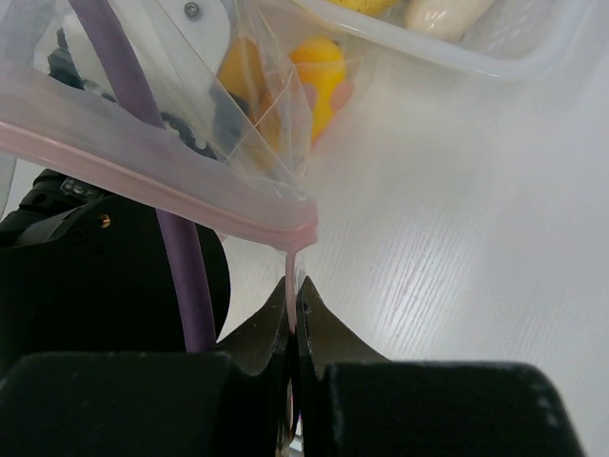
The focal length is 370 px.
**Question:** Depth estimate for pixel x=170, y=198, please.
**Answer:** 101 mm.

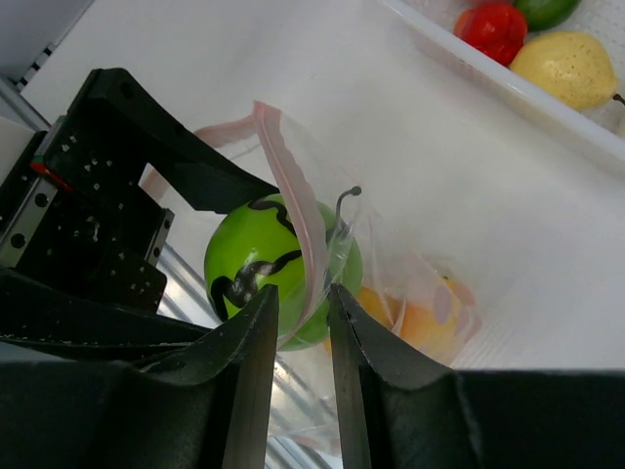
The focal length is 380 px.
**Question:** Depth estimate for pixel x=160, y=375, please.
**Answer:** 66 mm.

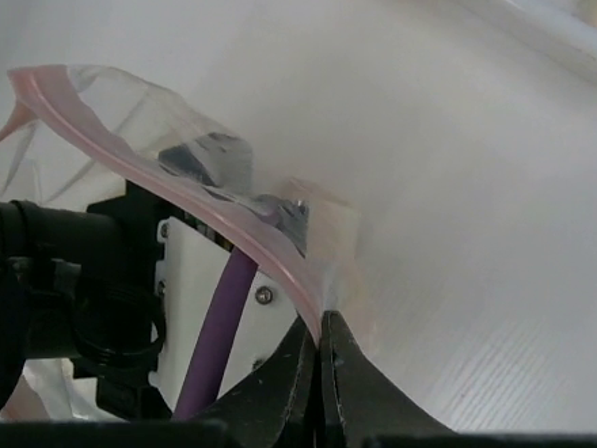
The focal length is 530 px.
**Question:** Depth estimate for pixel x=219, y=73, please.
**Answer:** 433 mm.

